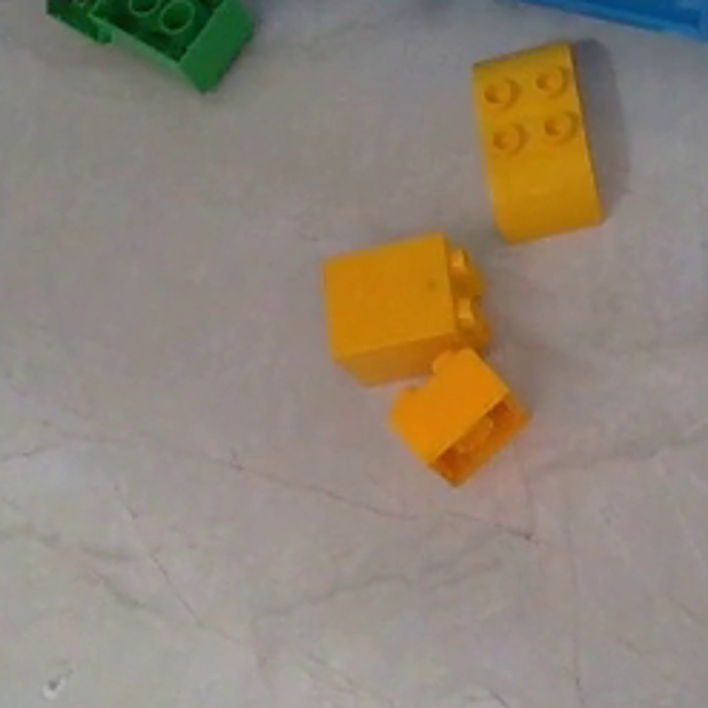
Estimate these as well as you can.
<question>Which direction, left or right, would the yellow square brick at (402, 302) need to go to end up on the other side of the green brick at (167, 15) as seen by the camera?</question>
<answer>left</answer>
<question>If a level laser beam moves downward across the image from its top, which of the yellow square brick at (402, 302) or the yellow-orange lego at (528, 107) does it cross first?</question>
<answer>the yellow-orange lego</answer>
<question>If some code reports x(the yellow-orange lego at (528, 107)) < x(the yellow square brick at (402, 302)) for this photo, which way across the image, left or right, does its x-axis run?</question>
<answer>left</answer>
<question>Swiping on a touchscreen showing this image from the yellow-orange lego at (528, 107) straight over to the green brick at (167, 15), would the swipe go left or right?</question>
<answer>left</answer>
